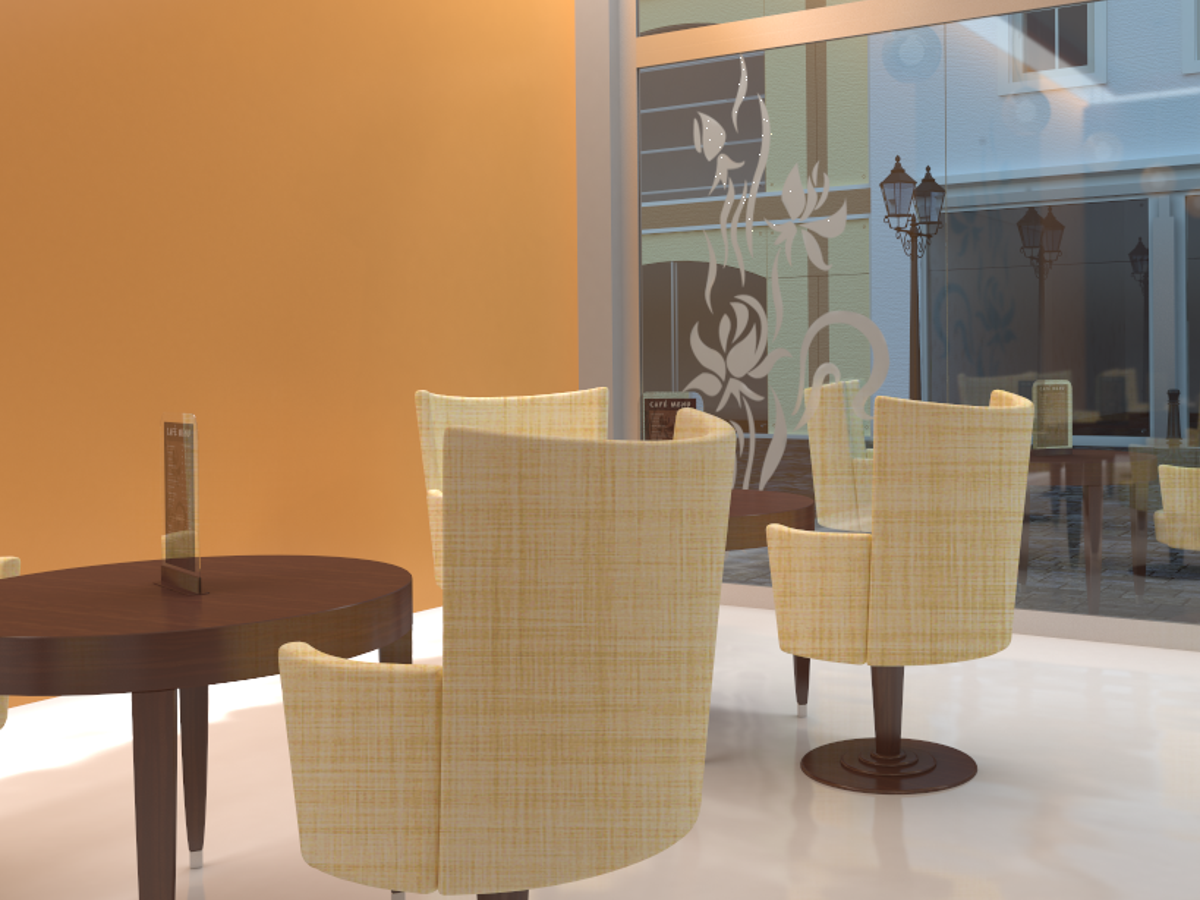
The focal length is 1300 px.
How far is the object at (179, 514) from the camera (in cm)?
248.7
